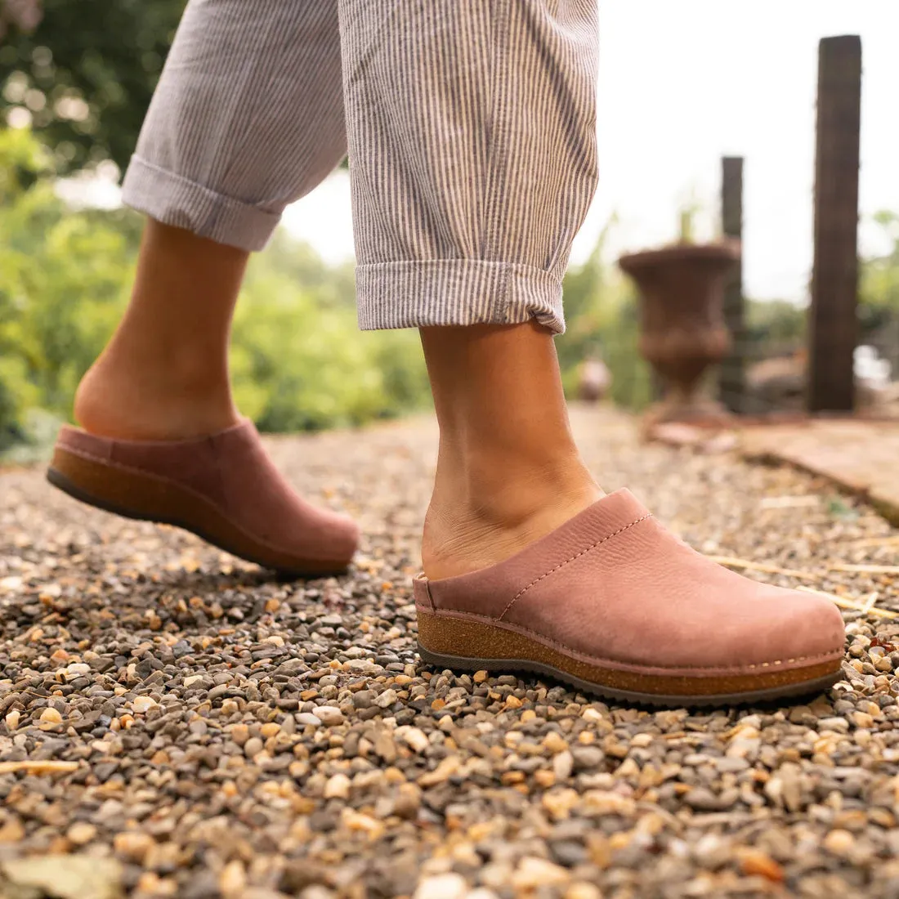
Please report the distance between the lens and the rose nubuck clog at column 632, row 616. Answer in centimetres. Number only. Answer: 77.9
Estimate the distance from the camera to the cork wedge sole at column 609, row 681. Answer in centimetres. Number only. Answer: 77.8
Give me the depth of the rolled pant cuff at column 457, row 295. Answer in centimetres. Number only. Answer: 75.9
